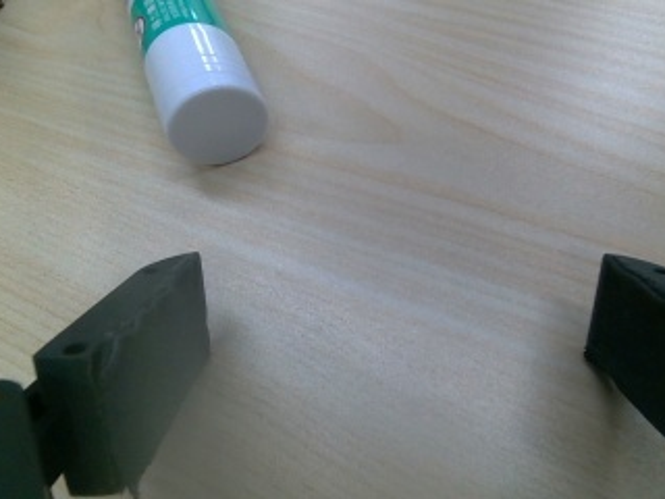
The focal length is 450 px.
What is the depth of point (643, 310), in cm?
7.4
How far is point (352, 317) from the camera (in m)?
0.106
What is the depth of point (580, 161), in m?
0.127
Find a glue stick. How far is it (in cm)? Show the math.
Location: (202, 84)
Opposite edges: (150, 90), (243, 61)
Size in the image = √((243 − 150)² + (90 − 61)²) = 97 px
Physical size ≈ 2.4 cm
Distance from the camera = focal length × physical size / size in the image = 450 × 2.4 / 97 = 11.1 cm
